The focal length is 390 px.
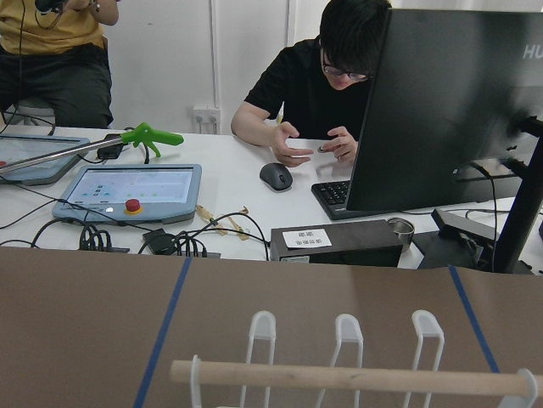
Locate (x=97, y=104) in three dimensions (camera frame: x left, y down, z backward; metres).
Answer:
(0.616, -0.346, -1.378)

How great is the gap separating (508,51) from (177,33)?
2.026 metres

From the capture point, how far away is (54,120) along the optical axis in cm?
140.7

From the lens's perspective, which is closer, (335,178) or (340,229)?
(340,229)

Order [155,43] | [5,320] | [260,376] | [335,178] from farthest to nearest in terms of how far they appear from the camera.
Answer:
[155,43] > [335,178] > [5,320] > [260,376]

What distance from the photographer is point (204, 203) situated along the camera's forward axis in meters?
0.910

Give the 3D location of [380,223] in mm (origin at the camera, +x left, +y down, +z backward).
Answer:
(-208, 41, -756)

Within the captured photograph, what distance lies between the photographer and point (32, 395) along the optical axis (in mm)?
414

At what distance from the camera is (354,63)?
0.967 meters

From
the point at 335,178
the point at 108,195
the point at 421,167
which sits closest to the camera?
the point at 421,167

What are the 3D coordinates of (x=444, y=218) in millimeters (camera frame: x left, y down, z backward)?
(-339, 30, -775)

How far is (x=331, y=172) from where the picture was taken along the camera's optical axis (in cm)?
105.3

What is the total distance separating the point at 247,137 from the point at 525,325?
846 mm

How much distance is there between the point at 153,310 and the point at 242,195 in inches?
18.18

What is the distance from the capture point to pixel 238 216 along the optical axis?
2.853ft

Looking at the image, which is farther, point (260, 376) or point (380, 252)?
point (380, 252)

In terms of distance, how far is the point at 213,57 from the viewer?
2279mm

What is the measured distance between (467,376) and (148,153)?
0.960 meters

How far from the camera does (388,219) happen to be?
0.794m

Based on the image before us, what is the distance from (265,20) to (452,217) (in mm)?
1770

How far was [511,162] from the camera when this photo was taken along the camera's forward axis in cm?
67.1

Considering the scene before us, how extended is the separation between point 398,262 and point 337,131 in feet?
1.402

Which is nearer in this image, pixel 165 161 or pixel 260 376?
pixel 260 376
